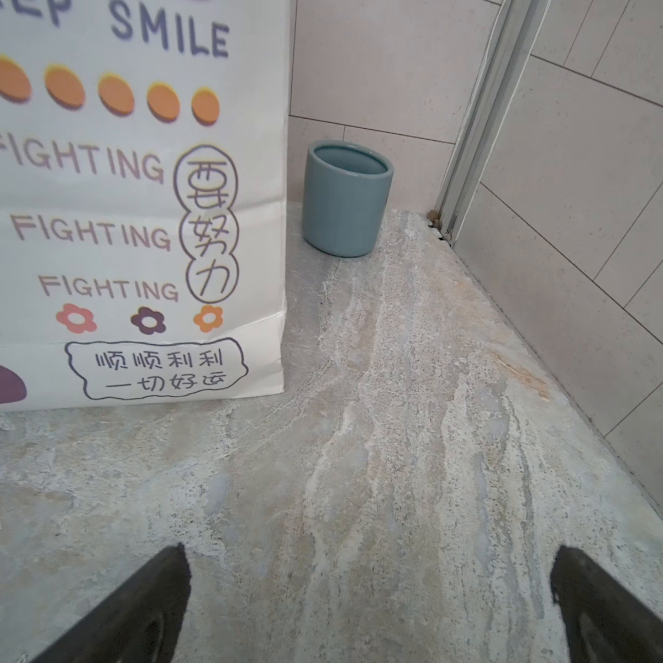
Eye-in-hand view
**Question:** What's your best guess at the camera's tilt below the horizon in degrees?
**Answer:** roughly 40 deg

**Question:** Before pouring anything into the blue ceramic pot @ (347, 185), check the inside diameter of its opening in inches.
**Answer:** roughly 2.7 in

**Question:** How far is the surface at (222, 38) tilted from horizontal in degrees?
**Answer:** roughly 89 deg

